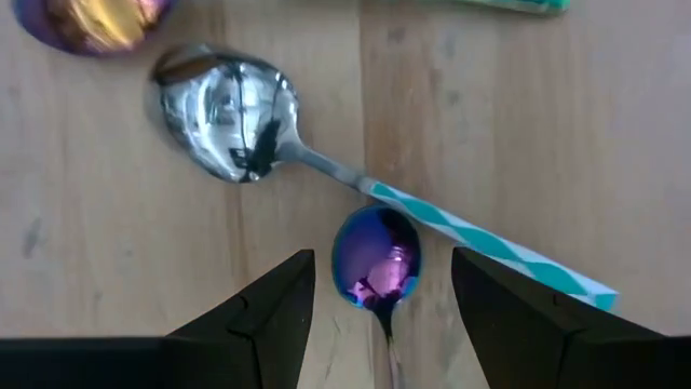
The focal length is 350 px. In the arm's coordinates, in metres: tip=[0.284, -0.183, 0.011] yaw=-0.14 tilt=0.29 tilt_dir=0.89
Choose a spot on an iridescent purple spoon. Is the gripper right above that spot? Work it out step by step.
Iridescent purple spoon: pixel (374, 257)
Spot straight below the gripper: (377, 255)
Error right in the image ≈ -0.001 m
Error up in the image ≈ 0.000 m
Image right, in the arm's axes = (cos(yaw), sin(yaw)) = (cos(-0.14), sin(-0.14)) = (0.990, -0.140)
Image up, in the arm's axes = (-sin(yaw), cos(yaw)) = (0.140, 0.990)
Move = error right × image right + error up × image up = -0.001 × (0.990, -0.140) + 0.000 × (0.140, 0.990) = (-0.001, 0.000) m
Goal = tip + move = (0.284, -0.183) + (-0.001, 0.000) = (0.283, -0.183) m
Length of the move = √((-0.001)² + 0.000²) = 0.001 m
Lined up (within 0.02 m)? 0.001 < 0.02, so yes
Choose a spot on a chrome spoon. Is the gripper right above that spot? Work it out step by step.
Chrome spoon: pixel (233, 117)
Spot straight below the gripper: (377, 255)
Error right in the image ≈ -0.045 m
Error up in the image ≈ 0.045 m
Image right, in the arm's axes = (cos(yaw), sin(yaw)) = (cos(-0.14), sin(-0.14)) = (0.990, -0.140)
Image up, in the arm's axes = (-sin(yaw), cos(yaw)) = (0.140, 0.990)
Move = error right × image right + error up × image up = -0.045 × (0.990, -0.140) + 0.045 × (0.140, 0.990) = (-0.038, 0.051) m
Goal = tip + move = (0.284, -0.183) + (-0.038, 0.051) = (0.246, -0.132) m
Length of the move = √((-0.038)² + 0.051²) = 0.064 m
Lined up (within 0.02 m)? 0.064 ≥ 0.02, so no
